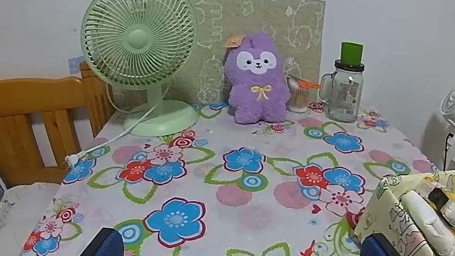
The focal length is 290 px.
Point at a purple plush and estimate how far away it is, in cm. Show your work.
Pixel: (253, 68)
Edge pixels: (231, 82), (283, 75)
Span in pixels = √((283 - 231)² + (82 - 75)²) = 52 px
Real span ≈ 12.1 cm
Depth = focal length · real span / span in pixels = 290 · 12.1 / 52 = 67.5 cm
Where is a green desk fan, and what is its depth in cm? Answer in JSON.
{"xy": [140, 24], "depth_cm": 43.7}
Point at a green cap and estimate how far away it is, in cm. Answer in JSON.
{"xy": [352, 51], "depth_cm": 58.8}
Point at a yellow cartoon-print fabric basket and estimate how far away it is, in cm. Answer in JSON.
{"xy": [385, 217], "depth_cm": 26.6}
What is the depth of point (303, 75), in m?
0.75
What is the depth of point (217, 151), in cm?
53.2
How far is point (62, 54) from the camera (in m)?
0.64
